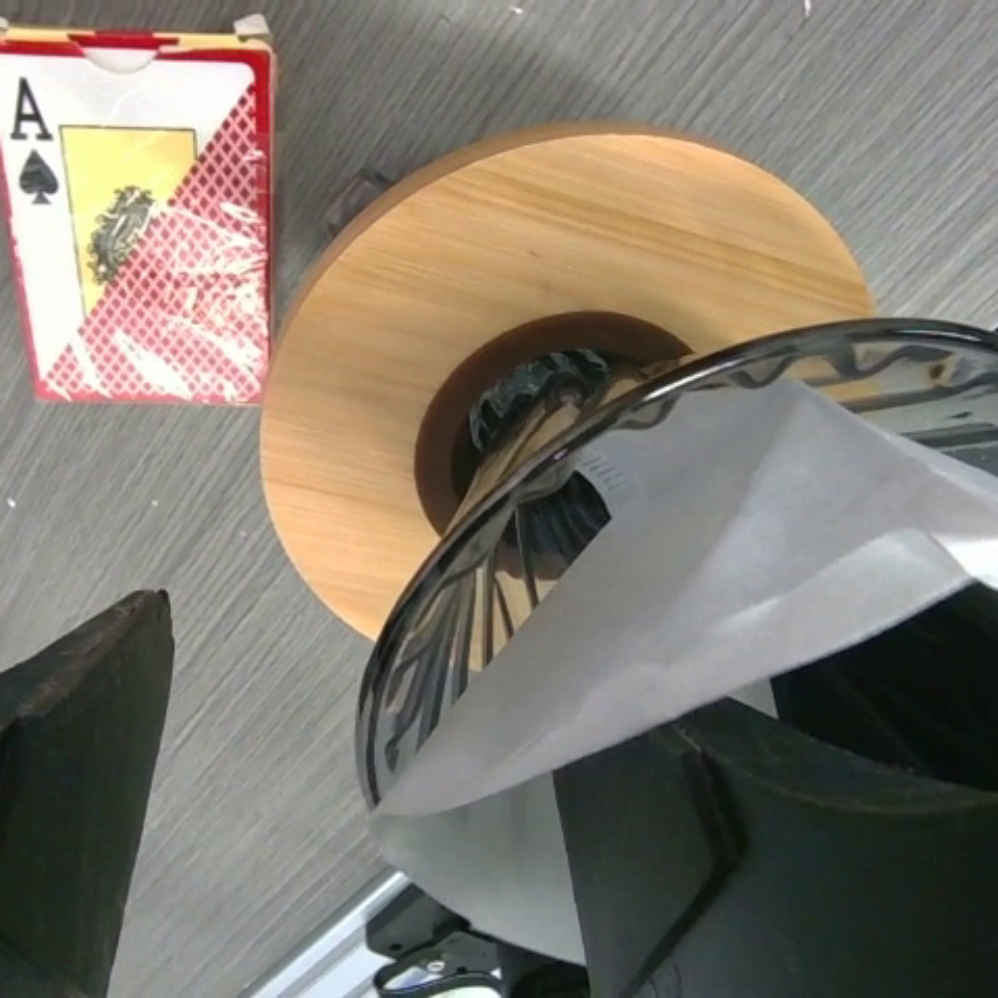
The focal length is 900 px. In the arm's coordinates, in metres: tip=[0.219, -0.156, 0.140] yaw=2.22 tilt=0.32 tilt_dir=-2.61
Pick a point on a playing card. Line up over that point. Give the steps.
Playing card: at (129, 119)
Where the gripper would land: (346, 502)
Error right in the picture ≈ -0.047 m
Error up in the picture ≈ 0.061 m
Picture right, in the arm's axes = (cos(yaw), sin(yaw)) = (cos(2.22), sin(2.22)) = (-0.605, 0.797)
Picture up, in the arm's axes = (-sin(yaw), cos(yaw)) = (-0.797, -0.605)
Move = error right × picture right + error up × picture up = -0.047 × (-0.605, 0.797) + 0.061 × (-0.797, -0.605) = (-0.020, -0.074) m
New position = tip + move = (0.219, -0.156) + (-0.020, -0.074) = (0.199, -0.230) m
Distance to move = √((-0.020)² + (-0.074)²) = 0.077 m
Lined up before moving (within 0.02 m)? 0.077 ≥ 0.02, so no
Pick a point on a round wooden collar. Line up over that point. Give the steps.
Round wooden collar: at (595, 217)
Where the gripper would land: (346, 502)
Error right in the picture ≈ 0.042 m
Error up in the picture ≈ 0.056 m
Picture right, in the arm's axes = (cos(yaw), sin(yaw)) = (cos(2.22), sin(2.22)) = (-0.605, 0.797)
Picture up, in the arm's axes = (-sin(yaw), cos(yaw)) = (-0.797, -0.605)
Move = error right × picture right + error up × picture up = 0.042 × (-0.605, 0.797) + 0.056 × (-0.797, -0.605) = (-0.070, 0.000) m
New position = tip + move = (0.219, -0.156) + (-0.070, 0.000) = (0.149, -0.156) m
Distance to move = √((-0.070)² + 0.000²) = 0.070 m
Lined up before moving (within 0.02 m)? 0.070 ≥ 0.02, so no
